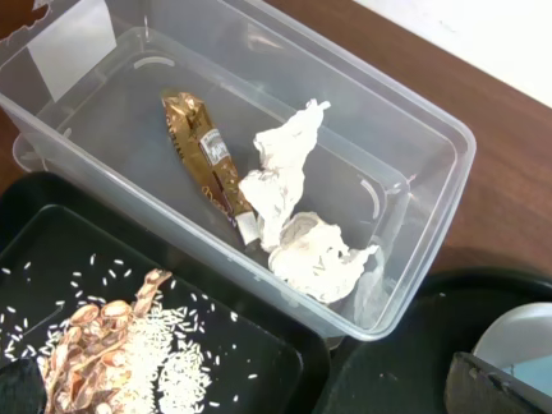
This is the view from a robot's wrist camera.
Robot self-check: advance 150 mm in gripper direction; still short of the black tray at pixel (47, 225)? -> Yes.
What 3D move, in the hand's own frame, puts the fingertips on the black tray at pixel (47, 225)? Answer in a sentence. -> It's 162 mm left, 72 mm down and 232 mm forward in the gripper's frame.
